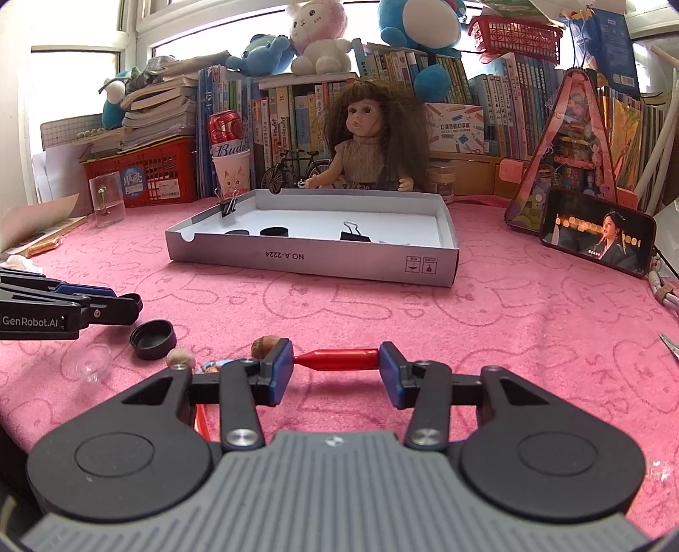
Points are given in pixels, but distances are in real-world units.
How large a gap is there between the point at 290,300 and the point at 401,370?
0.530 ft

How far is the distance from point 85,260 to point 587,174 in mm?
717

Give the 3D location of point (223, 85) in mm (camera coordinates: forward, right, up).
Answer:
(560, -241, 394)

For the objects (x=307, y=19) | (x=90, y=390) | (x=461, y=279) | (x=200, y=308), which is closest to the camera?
(x=90, y=390)

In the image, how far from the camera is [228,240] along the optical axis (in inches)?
11.55

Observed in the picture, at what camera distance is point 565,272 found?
27.9 centimetres

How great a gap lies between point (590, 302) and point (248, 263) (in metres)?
0.33

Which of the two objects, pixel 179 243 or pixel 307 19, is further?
pixel 307 19

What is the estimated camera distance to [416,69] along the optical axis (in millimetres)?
546

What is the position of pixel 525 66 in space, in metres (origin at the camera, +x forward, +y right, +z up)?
(0.464, 0.390, 0.421)

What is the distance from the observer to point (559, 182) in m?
0.35

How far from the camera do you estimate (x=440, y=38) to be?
519 mm

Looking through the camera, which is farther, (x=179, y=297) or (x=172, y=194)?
(x=172, y=194)

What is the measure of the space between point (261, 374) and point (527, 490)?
8.4 cm

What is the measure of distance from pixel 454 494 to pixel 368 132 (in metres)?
0.52

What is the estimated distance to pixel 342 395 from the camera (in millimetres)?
161

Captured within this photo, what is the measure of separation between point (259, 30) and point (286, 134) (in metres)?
0.40

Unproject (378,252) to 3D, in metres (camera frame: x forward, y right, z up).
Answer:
(0.263, 0.035, 0.016)

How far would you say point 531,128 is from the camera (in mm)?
517

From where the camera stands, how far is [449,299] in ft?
0.80

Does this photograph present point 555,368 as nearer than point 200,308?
Yes

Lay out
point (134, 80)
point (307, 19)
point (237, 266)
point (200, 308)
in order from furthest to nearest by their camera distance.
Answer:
point (134, 80) > point (307, 19) > point (237, 266) > point (200, 308)

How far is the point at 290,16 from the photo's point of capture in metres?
0.62
